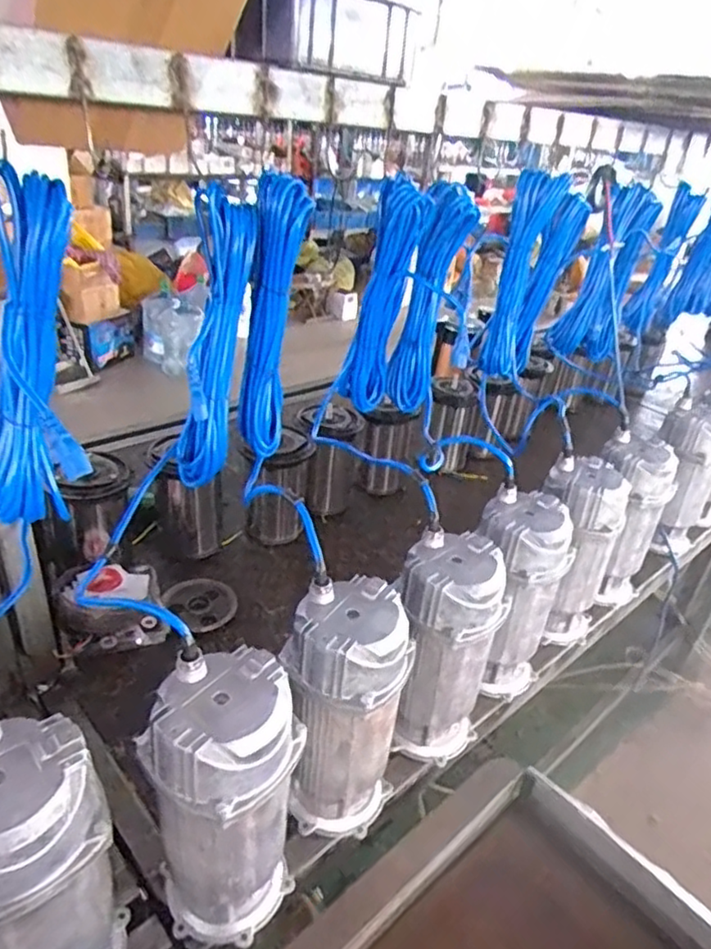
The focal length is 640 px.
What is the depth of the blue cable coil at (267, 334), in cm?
85.8
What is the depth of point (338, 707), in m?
0.676
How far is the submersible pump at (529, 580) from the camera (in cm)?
94.6
